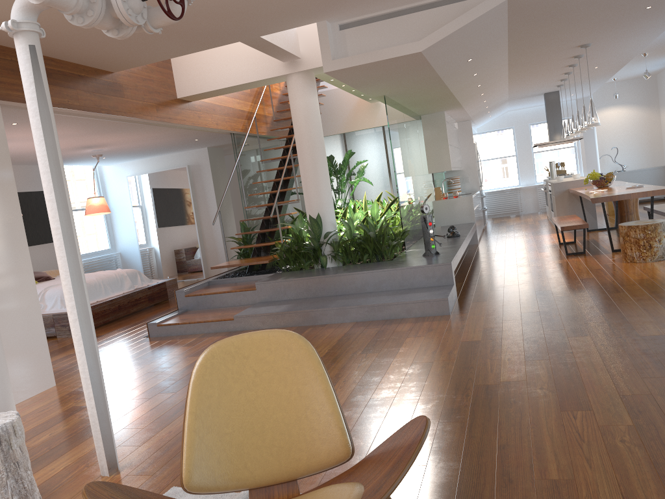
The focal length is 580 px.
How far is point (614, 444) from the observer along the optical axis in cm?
238

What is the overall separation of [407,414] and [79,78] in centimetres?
429

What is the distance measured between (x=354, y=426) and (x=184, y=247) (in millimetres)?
8261

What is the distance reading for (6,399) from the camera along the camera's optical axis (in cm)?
294

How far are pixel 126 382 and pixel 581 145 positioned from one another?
40.4 ft

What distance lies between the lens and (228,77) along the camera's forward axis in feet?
21.7

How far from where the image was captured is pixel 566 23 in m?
5.75

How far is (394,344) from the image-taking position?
4.37 metres

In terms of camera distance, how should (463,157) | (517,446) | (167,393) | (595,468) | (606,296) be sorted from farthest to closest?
1. (463,157)
2. (606,296)
3. (167,393)
4. (517,446)
5. (595,468)

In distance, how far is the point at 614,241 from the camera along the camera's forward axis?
7776 millimetres

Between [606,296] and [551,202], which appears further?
[551,202]

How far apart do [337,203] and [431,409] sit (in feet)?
21.3

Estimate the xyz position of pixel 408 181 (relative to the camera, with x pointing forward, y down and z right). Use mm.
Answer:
(7801, -919, 1025)

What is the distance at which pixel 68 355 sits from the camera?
18.7 ft

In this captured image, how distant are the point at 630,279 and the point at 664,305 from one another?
110 cm

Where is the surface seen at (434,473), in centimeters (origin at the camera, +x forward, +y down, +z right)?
(236, 92, 42)

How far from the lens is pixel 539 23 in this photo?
18.3ft

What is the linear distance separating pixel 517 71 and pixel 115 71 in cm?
551

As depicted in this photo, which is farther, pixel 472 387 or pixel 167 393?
pixel 167 393

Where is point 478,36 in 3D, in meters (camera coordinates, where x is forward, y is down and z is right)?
(5.33, -1.98, 1.35)

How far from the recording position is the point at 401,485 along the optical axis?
231 centimetres

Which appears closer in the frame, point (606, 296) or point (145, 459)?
point (145, 459)

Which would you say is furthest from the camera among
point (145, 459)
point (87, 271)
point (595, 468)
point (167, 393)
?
point (87, 271)
